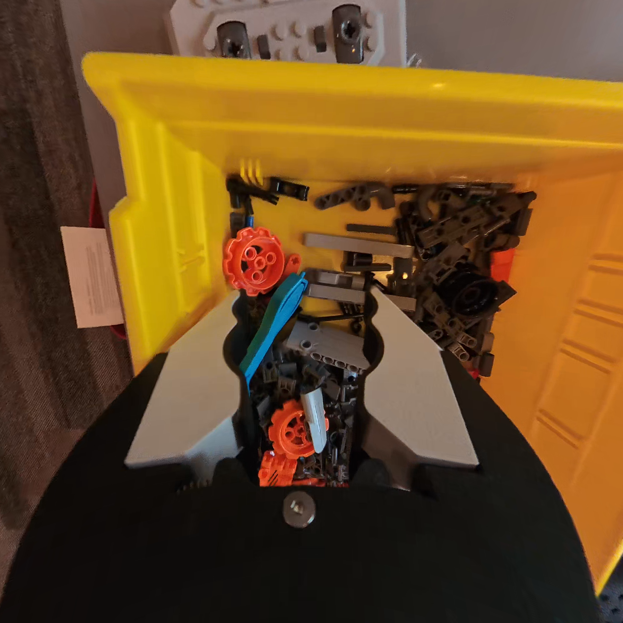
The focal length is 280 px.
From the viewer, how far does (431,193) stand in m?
0.168

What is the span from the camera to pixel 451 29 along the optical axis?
0.504 ft

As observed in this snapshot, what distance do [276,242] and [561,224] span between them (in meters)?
0.158

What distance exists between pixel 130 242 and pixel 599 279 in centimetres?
20.3

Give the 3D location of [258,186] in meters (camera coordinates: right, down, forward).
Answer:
(-0.031, -0.072, 0.163)

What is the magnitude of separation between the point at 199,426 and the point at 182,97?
87 millimetres

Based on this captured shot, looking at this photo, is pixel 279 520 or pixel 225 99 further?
pixel 225 99

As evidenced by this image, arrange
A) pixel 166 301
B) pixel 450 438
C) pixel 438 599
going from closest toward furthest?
1. pixel 438 599
2. pixel 450 438
3. pixel 166 301

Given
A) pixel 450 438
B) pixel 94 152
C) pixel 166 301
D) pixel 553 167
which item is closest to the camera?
pixel 450 438

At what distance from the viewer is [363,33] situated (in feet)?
0.400

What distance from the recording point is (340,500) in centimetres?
5.1

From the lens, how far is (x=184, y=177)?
0.363 ft

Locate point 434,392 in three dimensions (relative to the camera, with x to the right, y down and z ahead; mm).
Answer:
(34, 22, 77)

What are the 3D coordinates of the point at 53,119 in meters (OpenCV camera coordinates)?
(-0.675, -0.502, 0.724)

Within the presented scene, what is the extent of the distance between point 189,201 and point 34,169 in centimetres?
101.1

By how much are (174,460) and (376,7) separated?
0.182m

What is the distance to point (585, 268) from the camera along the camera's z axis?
0.146 m

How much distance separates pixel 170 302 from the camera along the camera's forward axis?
103mm

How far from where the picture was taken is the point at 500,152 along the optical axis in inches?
4.47

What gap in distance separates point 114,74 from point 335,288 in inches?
5.25

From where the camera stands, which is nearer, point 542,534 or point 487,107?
point 542,534

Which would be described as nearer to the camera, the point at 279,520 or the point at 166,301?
the point at 279,520

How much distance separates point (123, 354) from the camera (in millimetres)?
943
